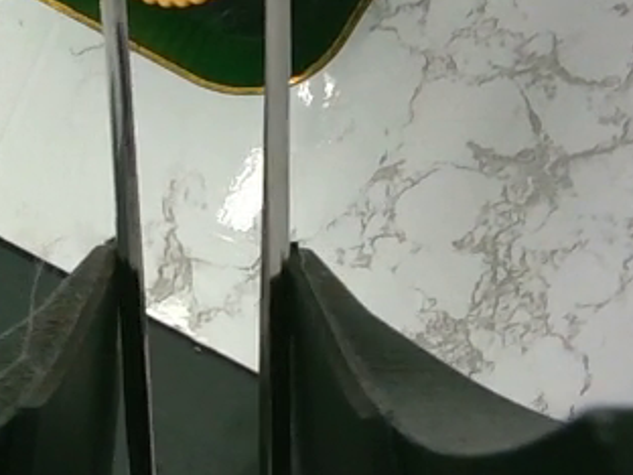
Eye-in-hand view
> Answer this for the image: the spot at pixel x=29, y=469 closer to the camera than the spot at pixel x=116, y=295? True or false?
true
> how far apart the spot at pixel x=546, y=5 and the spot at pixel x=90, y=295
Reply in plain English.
165 millimetres
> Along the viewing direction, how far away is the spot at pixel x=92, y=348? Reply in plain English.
95 millimetres.
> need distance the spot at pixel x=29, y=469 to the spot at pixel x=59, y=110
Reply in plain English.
Looks like 198 millimetres.
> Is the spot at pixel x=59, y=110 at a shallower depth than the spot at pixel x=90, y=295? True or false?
false
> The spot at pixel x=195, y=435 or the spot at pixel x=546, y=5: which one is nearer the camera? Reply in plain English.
Pretty sure it's the spot at pixel x=546, y=5.
